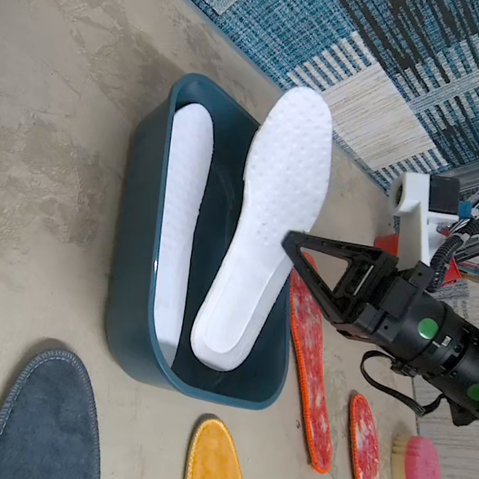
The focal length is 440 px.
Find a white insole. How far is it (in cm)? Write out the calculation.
Pixel: (289, 154)
Edges: (224, 370), (313, 91)
Span in pixels = √((313 − 224)² + (370 − 91)²) = 293 px
Real span ≈ 23.8 cm
Distance from the camera = focal length × real span / span in pixels = 440 × 23.8 / 293 = 35.7 cm
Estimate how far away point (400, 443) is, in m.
0.654
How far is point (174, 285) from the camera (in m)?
0.358
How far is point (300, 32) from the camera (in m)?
0.559
